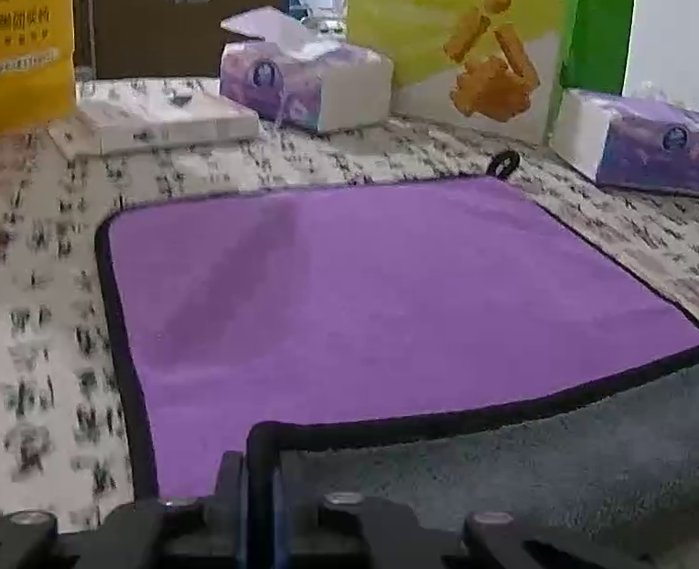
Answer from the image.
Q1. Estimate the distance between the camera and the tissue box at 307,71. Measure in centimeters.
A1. around 55.4 centimeters

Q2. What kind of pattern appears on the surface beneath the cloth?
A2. The pale surface is covered with dark, character-like markings.

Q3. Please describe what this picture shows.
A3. A purple cloth with a dark border and a folded-over grey side lies on a patterned tabletop, with tissue packs, a flat white box and colourful packaging behind it and gripper parts at the lower edge.

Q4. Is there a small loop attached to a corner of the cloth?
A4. Yes, there is.

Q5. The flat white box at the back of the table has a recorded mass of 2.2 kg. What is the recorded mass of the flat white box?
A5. 2.2 kg

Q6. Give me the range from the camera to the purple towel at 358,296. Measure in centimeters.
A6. around 32.0 centimeters

